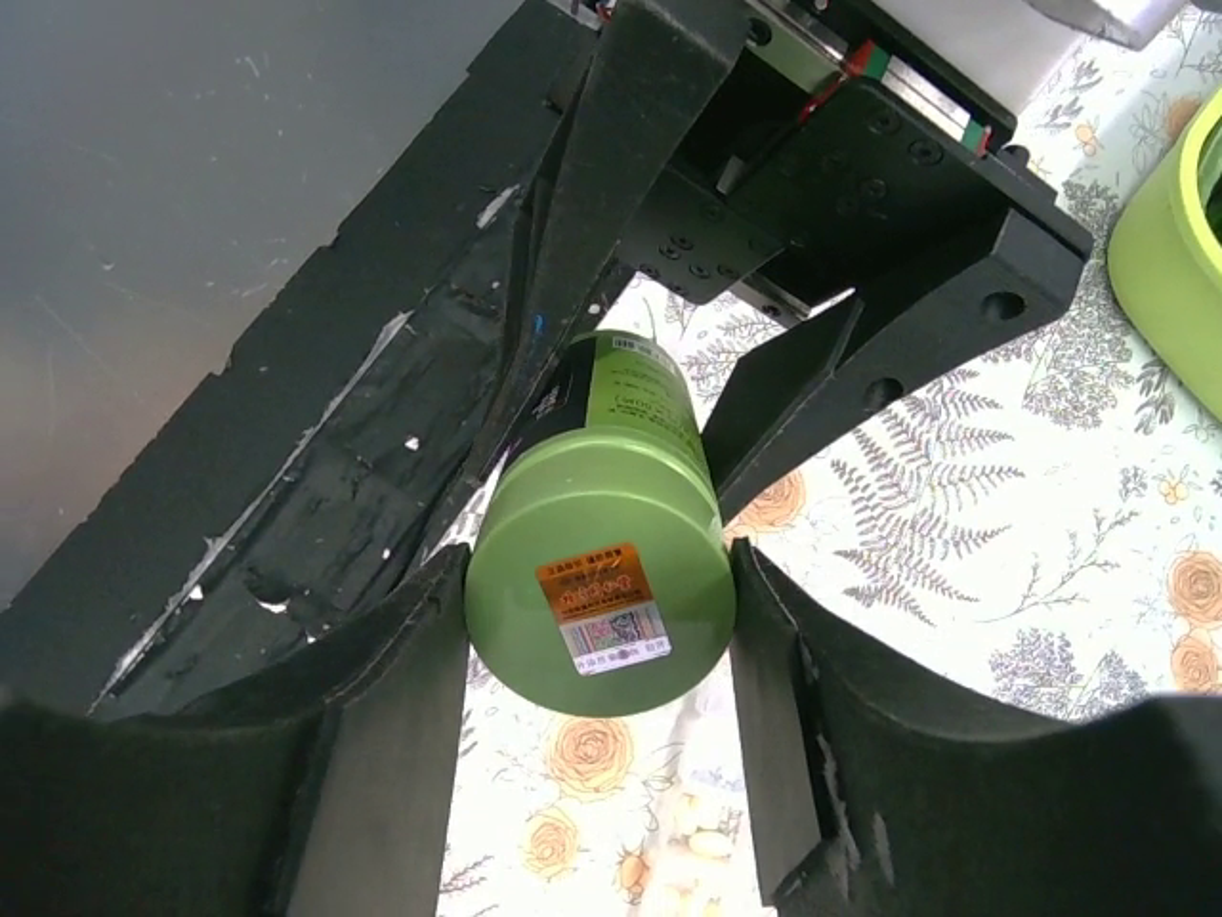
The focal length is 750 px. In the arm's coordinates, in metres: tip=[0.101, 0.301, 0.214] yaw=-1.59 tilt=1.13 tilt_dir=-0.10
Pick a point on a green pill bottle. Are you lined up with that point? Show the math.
Green pill bottle: pixel (600, 583)
Where the gripper would land if it went straight down: (604, 563)
Error right in the picture: about -0.004 m
Error up in the picture: about -0.005 m
Picture right, in the arm's axes = (cos(yaw), sin(yaw)) = (cos(-1.59), sin(-1.59)) = (-0.019, -1.000)
Picture up, in the arm's axes = (-sin(yaw), cos(yaw)) = (1.000, -0.019)
Move = error right * picture right + error up * picture up = -0.004 * (-0.019, -1.000) + (-0.005) * (1.000, -0.019) = (-0.005, 0.004) m
Goal = tip + move = (0.101, 0.301) + (-0.005, 0.004) = (0.096, 0.305) m
Distance to move = sqrt((-0.005)^2 + 0.004^2) = 0.006 m
Lined up (within 0.02 m)? 0.006 < 0.02, so yes
